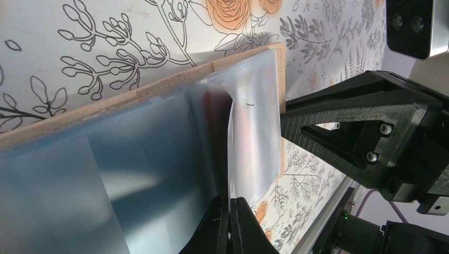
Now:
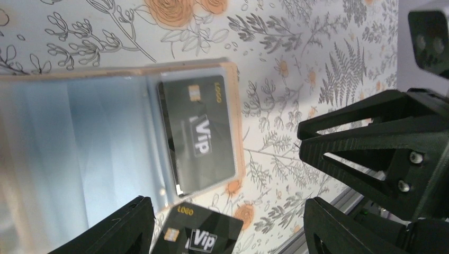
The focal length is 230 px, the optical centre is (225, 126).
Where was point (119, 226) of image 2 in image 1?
on the gripper
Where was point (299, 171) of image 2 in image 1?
[308, 186]
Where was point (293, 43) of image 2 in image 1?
[324, 51]
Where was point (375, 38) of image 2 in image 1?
[373, 45]
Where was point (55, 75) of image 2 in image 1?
[73, 111]
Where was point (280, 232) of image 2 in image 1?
[286, 249]
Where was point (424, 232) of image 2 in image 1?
[401, 235]
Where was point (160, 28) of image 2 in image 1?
[215, 31]
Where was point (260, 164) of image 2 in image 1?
[282, 186]
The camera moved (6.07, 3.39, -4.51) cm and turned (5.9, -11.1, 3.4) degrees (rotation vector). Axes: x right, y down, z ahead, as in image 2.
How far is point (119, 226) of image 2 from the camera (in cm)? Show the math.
Same point in image 1: it moves with the camera, so can't triangulate
Depth by eye ≈ 6.8 cm
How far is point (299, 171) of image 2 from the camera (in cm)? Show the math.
Same point in image 1: (308, 186)
Lens distortion: small
Without the rotation = (308, 186) rotated by (-5.9, 11.1, -3.4) degrees = (372, 212)
Parallax in x = 372 - 299 = 73 px
Pixels from centre = 372 - 225 = 147 px
Depth = (focal length · move right - pixels from centre · move ahead) / parallax = (230 · 6.07 - 147 · (-4.51)) / 73 = (1396.1 - (-662.97)) / 73 = 2059.07 / 73 = 28.2 cm
